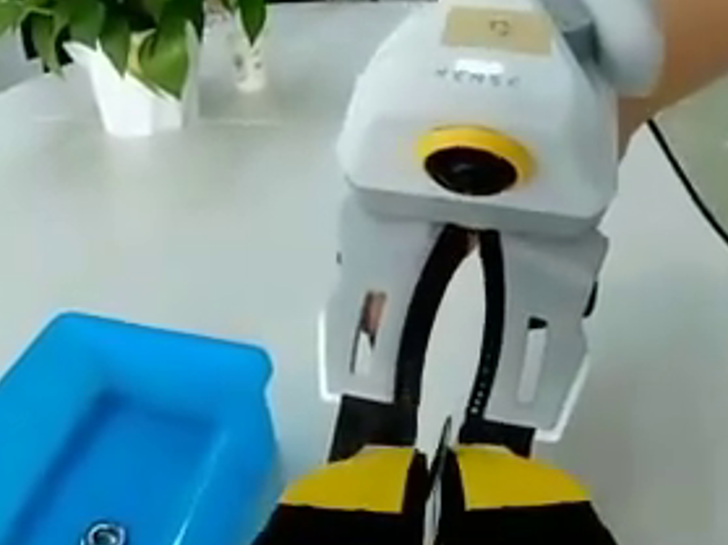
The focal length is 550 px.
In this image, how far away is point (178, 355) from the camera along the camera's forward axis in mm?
241

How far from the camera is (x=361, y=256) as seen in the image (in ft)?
0.571

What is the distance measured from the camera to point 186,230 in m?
0.422

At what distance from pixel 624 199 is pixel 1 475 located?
475 millimetres

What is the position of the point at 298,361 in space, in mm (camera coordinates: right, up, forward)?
(-36, -49, 298)

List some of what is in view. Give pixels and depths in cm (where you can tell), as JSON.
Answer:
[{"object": "washer", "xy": [105, 543], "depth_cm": 19.7}, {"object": "tweezers", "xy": [437, 528]}]

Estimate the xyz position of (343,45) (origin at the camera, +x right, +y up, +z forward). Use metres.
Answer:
(-0.047, 0.435, 0.999)

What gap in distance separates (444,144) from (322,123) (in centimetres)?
51.7

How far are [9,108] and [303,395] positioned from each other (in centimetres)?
88.3

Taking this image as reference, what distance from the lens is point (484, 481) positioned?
9.3cm

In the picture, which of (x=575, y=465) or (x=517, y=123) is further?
(x=575, y=465)

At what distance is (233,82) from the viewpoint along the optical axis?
796mm

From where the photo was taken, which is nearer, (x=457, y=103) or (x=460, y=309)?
(x=457, y=103)

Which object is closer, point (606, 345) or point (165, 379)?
point (165, 379)

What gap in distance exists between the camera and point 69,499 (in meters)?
0.216

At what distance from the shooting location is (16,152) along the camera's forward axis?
0.607 metres

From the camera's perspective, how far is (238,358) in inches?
9.03
